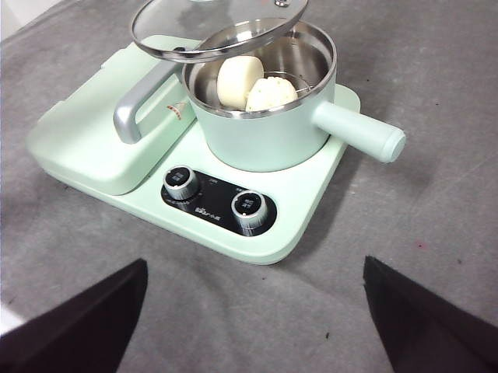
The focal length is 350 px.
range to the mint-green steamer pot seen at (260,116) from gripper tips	21.3 cm.
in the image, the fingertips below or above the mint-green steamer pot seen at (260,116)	Below.
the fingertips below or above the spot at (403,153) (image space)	Below.
